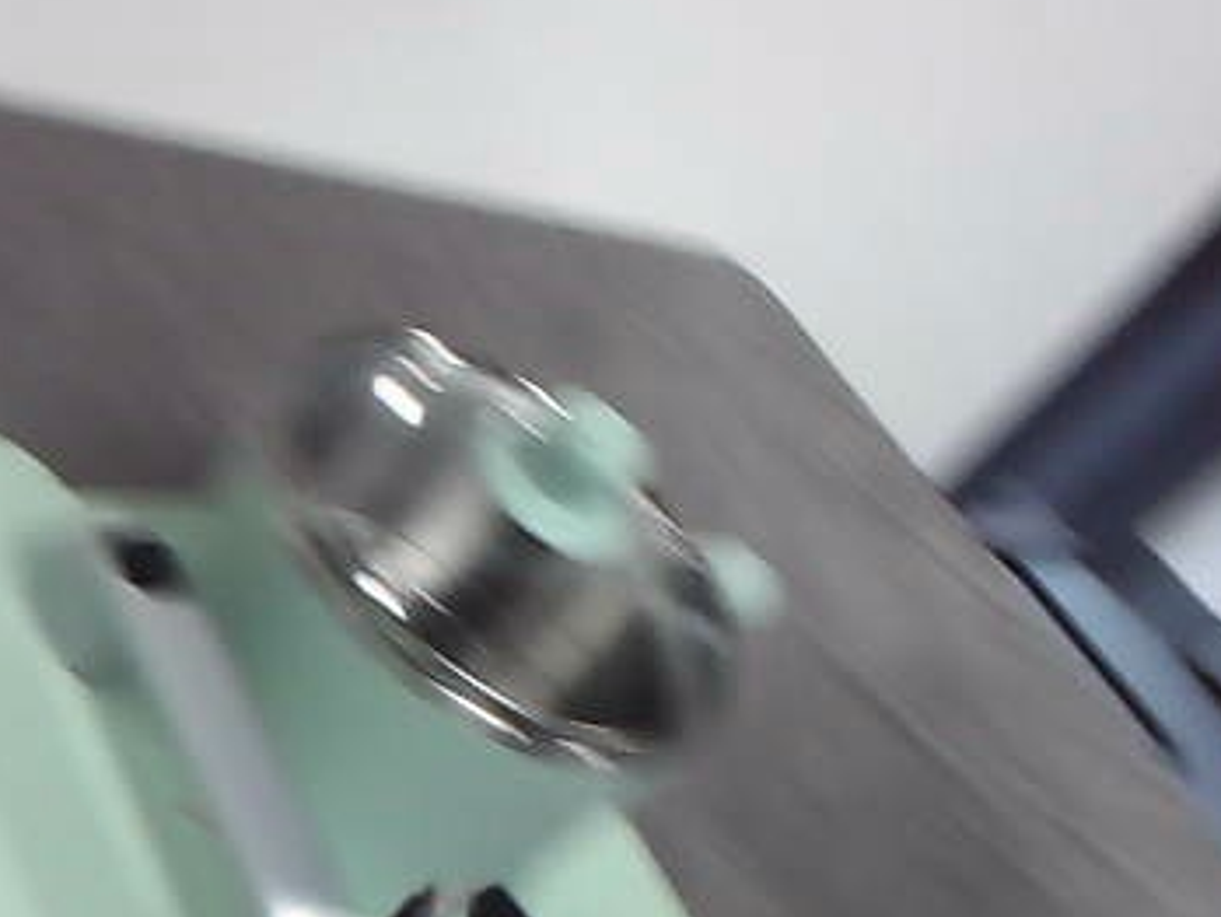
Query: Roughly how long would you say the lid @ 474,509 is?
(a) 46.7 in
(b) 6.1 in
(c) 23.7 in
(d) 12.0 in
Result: (b) 6.1 in
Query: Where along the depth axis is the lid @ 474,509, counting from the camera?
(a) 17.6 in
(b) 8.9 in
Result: (a) 17.6 in
